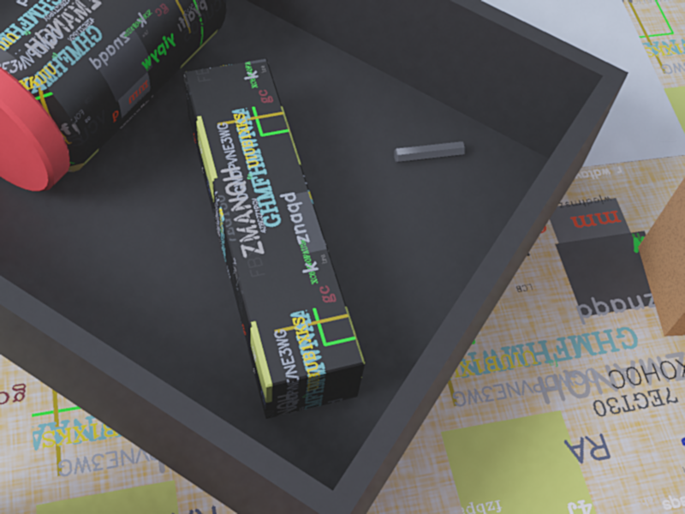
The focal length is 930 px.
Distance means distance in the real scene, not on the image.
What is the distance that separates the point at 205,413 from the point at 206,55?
0.833 feet

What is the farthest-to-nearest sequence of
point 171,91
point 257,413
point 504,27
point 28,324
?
1. point 171,91
2. point 504,27
3. point 257,413
4. point 28,324

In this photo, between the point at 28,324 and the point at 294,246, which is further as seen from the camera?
the point at 294,246

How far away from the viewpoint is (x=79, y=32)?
0.427 meters

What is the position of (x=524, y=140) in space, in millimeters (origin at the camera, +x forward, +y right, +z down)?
(510, 99, -64)

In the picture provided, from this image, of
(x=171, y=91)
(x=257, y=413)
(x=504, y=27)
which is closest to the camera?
(x=257, y=413)

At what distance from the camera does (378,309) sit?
45.5cm

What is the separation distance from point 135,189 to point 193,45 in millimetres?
81

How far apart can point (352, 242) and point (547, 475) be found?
147mm

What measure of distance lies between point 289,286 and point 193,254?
0.072m

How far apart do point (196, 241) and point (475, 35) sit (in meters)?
0.175

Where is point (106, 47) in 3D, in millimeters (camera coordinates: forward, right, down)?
(435, -110, -97)

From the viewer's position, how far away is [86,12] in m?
0.431

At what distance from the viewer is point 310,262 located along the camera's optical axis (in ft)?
1.382

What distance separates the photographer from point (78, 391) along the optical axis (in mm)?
399

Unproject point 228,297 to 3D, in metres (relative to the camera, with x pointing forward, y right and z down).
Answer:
(0.452, -0.055, 0.020)

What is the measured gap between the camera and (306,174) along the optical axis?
49.3 cm

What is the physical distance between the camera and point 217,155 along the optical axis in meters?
0.448

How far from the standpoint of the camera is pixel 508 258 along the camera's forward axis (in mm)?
390

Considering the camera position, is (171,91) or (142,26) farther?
(171,91)

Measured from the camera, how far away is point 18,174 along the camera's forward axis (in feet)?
1.496

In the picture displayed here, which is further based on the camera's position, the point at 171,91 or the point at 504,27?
the point at 171,91

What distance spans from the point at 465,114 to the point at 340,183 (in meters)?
0.086
